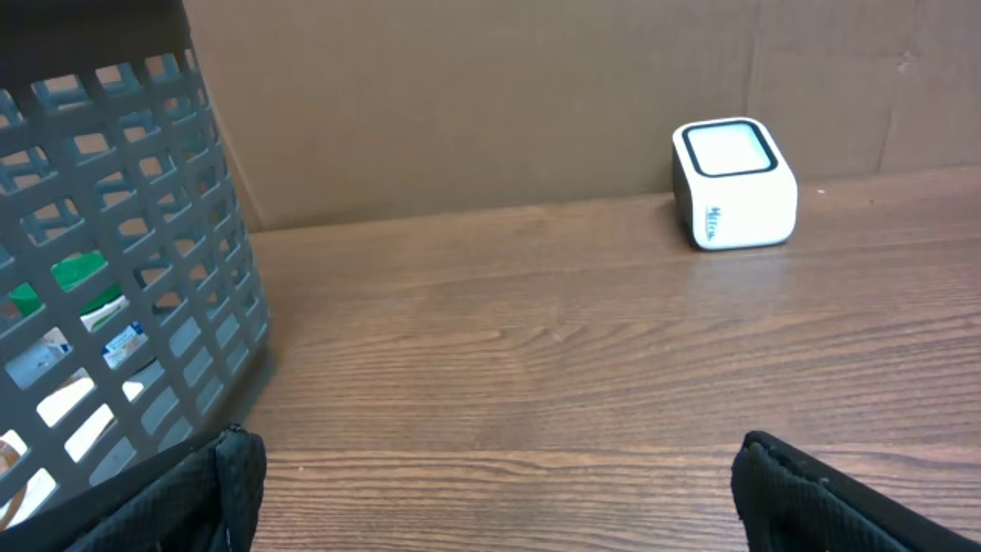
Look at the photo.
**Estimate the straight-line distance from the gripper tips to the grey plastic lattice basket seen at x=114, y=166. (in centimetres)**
The fingertips are 25.5 centimetres from the grey plastic lattice basket seen at x=114, y=166.

